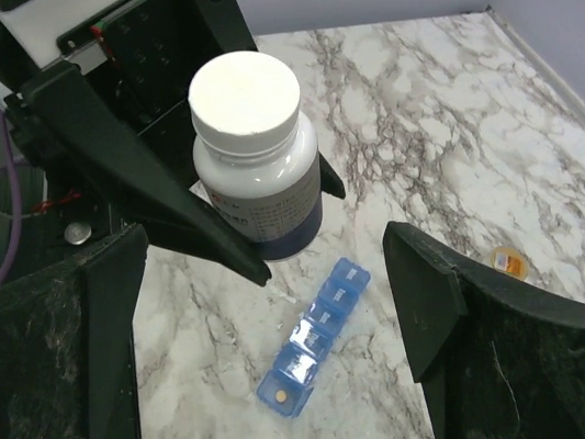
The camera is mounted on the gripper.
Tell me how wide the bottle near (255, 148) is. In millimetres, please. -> Approx. 48 millimetres.
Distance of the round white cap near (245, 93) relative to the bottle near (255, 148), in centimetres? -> Approx. 1.9 centimetres.
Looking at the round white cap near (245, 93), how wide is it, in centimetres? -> Approx. 3.7 centimetres.
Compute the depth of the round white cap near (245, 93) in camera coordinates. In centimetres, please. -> Approx. 14.7 centimetres.
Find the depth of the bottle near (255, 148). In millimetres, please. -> Approx. 145 millimetres.
